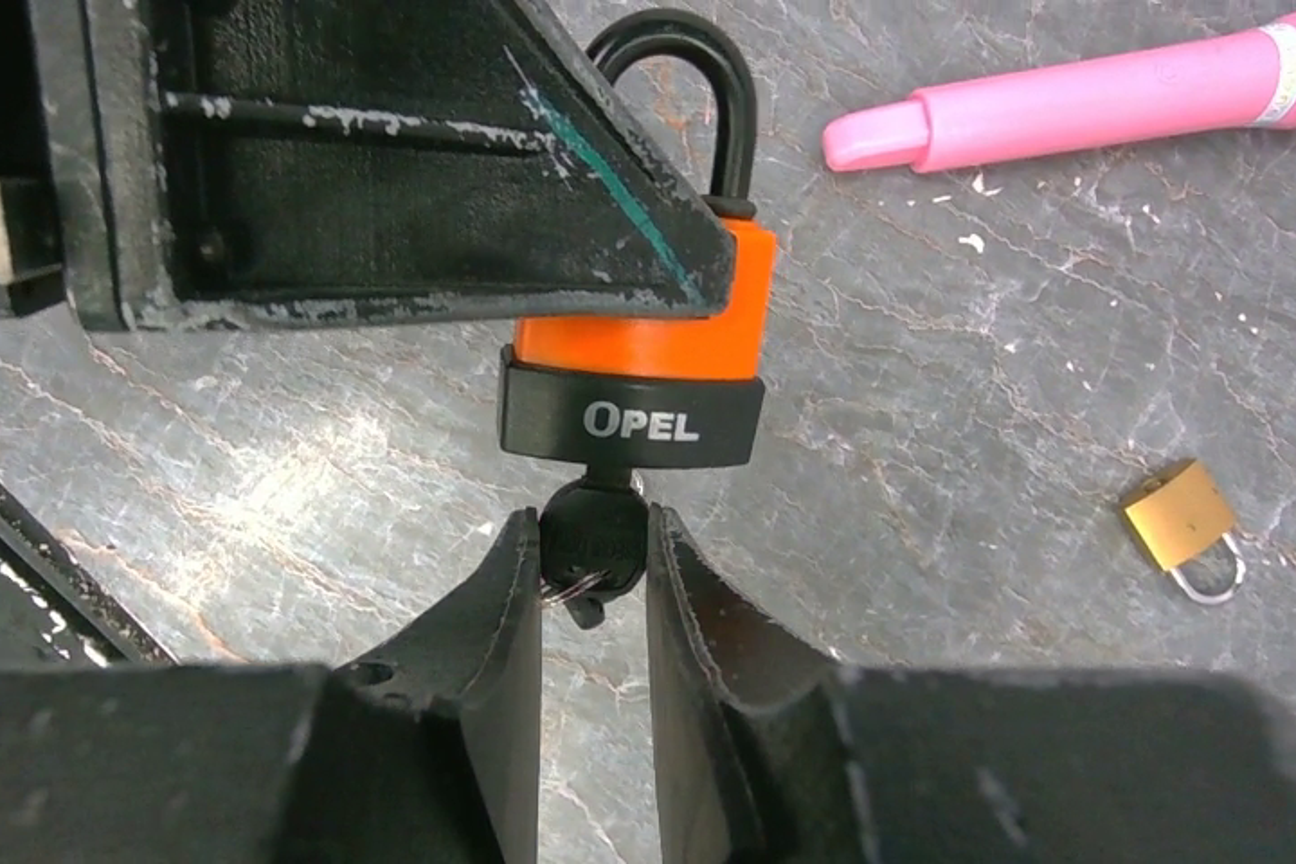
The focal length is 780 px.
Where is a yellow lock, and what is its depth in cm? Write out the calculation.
Pixel: (1179, 513)
Edge pixels: (1154, 561), (1231, 511)
Size in pixels = √((1231 − 1154)² + (561 − 511)²) = 92 px
Physical size ≈ 3.7 cm
Depth = focal length × physical size / size in pixels = 780 × 3.7 / 92 = 31.4 cm
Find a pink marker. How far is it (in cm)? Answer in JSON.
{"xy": [1280, 76], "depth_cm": 28.9}
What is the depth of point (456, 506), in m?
0.311
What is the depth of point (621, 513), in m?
0.134
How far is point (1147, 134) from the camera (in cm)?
30.3
